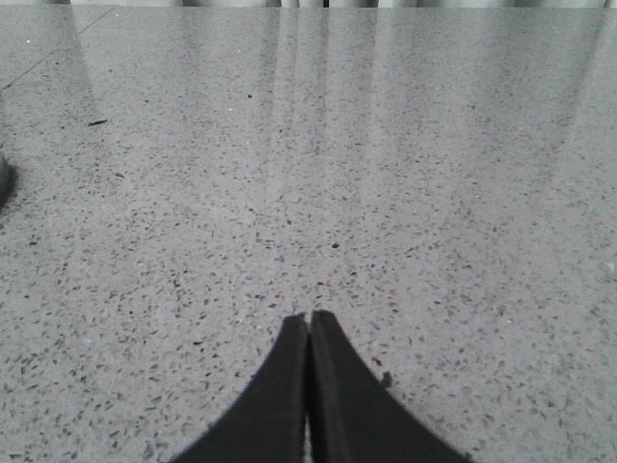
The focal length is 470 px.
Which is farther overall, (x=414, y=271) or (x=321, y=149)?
(x=321, y=149)

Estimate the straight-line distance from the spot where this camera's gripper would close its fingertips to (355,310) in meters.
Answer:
0.064

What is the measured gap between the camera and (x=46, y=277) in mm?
193

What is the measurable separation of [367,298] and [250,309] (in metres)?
0.046

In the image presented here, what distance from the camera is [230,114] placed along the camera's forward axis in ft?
1.045

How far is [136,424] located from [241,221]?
0.337 ft

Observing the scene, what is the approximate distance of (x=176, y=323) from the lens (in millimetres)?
174

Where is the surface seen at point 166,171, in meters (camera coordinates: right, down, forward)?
(-0.080, -0.027, 0.260)

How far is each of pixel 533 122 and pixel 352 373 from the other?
0.925 feet

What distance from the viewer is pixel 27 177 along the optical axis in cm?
25.2

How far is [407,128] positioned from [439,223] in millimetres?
100

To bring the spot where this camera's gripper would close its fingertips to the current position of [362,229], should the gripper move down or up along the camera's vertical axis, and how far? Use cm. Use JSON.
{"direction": "up", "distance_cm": 2.8}

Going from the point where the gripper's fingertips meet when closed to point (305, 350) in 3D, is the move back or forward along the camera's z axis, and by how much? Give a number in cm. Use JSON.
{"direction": "back", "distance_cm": 2.4}

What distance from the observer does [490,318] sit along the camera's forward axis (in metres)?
0.177

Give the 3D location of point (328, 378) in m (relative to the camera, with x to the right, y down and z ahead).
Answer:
(0.003, 0.028, 0.084)

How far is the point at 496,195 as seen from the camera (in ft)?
0.796

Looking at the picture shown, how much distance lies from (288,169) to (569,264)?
0.144 metres

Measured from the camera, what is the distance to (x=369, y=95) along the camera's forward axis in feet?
1.135

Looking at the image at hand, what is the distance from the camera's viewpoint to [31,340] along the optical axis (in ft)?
0.549

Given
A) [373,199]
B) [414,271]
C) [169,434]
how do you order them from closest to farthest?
[169,434], [414,271], [373,199]

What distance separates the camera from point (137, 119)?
0.311m

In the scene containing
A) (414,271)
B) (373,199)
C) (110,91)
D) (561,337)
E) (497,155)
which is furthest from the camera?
(110,91)

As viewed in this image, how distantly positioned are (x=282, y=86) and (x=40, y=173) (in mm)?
178

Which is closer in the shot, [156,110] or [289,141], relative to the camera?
[289,141]

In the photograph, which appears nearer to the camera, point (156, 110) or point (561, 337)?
point (561, 337)

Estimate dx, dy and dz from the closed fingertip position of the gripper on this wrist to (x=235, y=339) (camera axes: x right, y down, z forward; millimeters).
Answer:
(-28, 10, 51)

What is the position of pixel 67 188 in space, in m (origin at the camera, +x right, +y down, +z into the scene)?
(-0.126, -0.017, 0.245)
